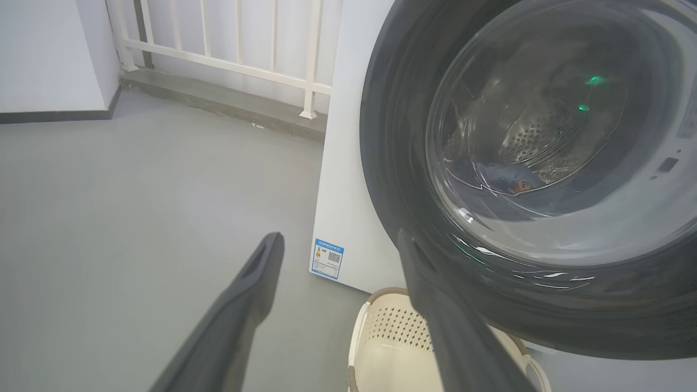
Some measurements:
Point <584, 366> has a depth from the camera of 598 mm.
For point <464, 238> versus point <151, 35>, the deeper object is point <151, 35>.
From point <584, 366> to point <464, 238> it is 503 mm.
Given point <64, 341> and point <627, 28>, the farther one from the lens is point <64, 341>.
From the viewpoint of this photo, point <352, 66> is 388 mm away.
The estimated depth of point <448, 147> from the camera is 437 mm.
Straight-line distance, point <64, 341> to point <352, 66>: 692 mm.
